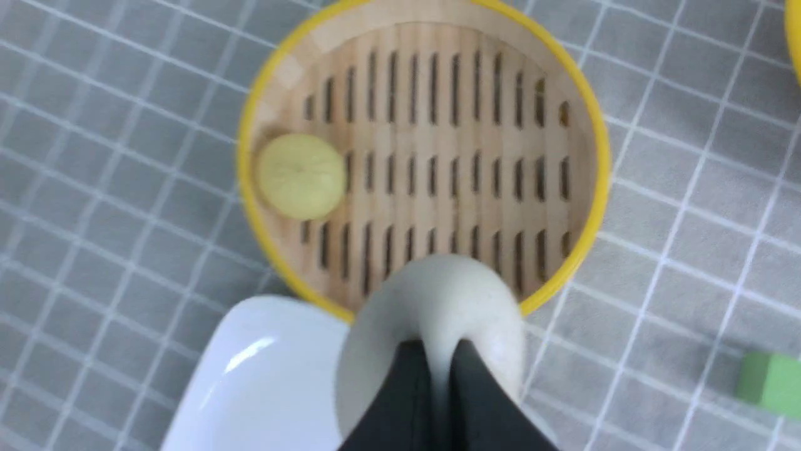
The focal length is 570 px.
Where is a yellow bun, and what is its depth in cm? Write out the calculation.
Position in the image: (298, 161)
Endpoints: (255, 177), (345, 177)
Size in the image = 345 − 255 = 90 px
Physical size ≈ 5.5 cm
Depth = focal length × physical size / size in the image = 570 × 5.5 / 90 = 34.8 cm
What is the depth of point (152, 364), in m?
0.418
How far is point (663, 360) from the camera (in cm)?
36.0
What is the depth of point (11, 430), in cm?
43.4
